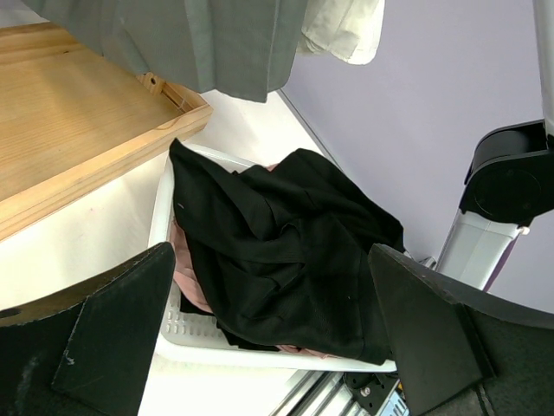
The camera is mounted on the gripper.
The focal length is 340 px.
Check which of the spot at column 113, row 304 and the spot at column 211, row 395 is farther from the camera. The spot at column 211, row 395 is the farther one.
The spot at column 43, row 358 nearer to the lens than the spot at column 373, row 141? Yes.
Order the spot at column 520, row 302 and the spot at column 340, row 310 by distance to the camera: which is closest? The spot at column 340, row 310 is nearer.
